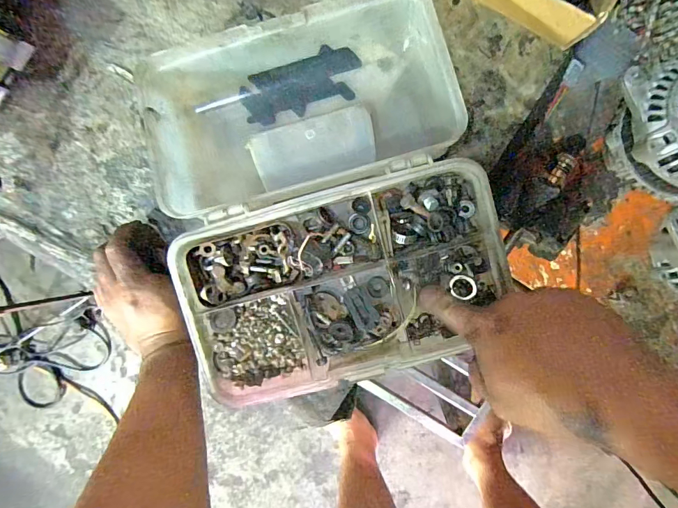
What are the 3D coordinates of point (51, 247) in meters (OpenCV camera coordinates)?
(-0.329, -0.008, 0.480)

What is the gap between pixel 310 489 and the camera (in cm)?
108.0

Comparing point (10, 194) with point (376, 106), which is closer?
point (376, 106)

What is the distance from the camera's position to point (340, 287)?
0.373 metres

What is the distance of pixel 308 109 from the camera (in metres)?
0.434

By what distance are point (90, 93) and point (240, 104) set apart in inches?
6.65

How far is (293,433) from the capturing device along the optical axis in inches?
41.96

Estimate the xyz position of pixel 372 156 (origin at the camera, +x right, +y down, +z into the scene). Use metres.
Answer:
(0.035, -0.101, 0.412)

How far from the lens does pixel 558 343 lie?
247 millimetres

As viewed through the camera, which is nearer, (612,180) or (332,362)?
(332,362)

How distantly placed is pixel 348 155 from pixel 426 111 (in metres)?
0.094

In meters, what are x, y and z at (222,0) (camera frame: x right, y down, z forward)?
(-0.123, -0.272, 0.434)

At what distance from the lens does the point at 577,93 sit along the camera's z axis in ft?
1.608

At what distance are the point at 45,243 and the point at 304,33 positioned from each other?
37.6 centimetres

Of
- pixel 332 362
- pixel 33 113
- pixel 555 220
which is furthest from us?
pixel 33 113

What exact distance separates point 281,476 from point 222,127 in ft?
3.161

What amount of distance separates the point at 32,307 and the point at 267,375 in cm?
98.5

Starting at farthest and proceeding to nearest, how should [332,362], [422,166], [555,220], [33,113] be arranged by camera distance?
[33,113] > [555,220] > [332,362] > [422,166]

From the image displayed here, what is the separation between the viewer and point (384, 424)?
1060mm

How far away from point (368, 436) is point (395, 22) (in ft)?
2.912

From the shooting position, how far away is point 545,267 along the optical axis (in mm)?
512

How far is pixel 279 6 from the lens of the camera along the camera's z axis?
42.9 cm
